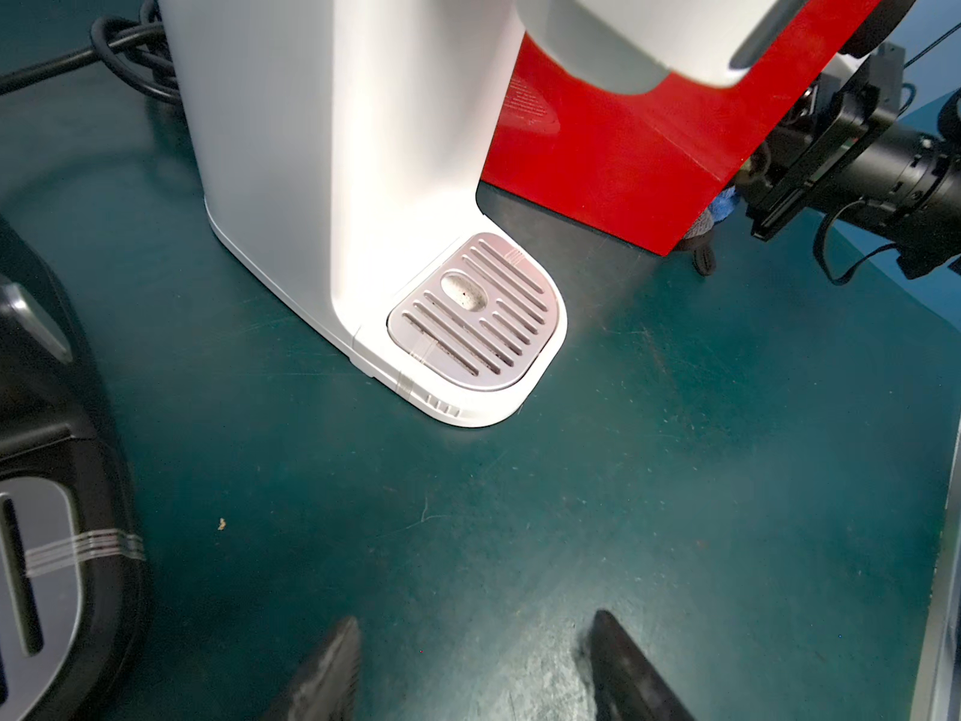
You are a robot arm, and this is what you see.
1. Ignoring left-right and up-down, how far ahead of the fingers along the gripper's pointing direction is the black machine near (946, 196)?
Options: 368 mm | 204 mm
204 mm
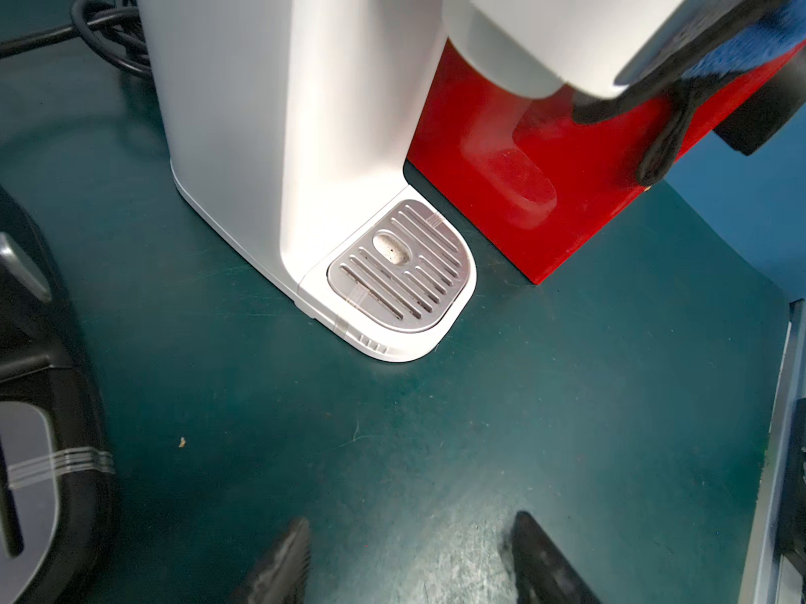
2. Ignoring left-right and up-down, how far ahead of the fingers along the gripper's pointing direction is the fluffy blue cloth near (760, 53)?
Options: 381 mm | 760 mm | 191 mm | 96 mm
96 mm
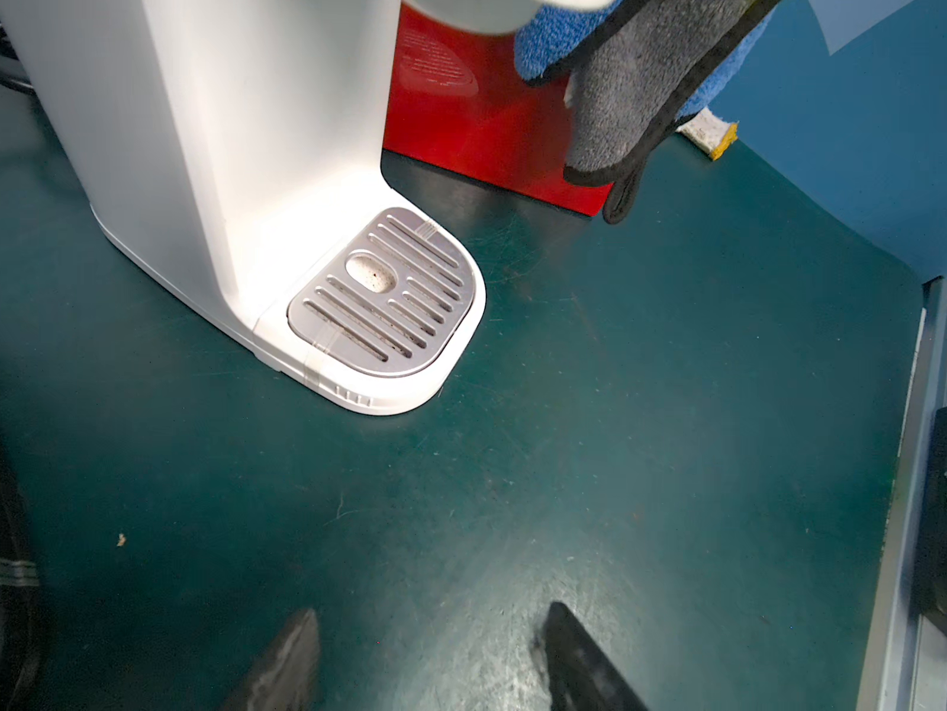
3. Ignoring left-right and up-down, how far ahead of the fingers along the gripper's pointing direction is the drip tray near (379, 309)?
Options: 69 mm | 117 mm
117 mm
